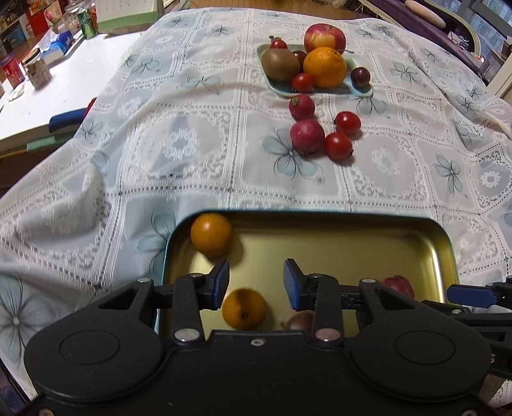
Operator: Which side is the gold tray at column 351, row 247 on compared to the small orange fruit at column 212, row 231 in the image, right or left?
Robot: right
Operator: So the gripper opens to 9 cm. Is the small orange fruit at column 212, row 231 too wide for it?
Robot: no
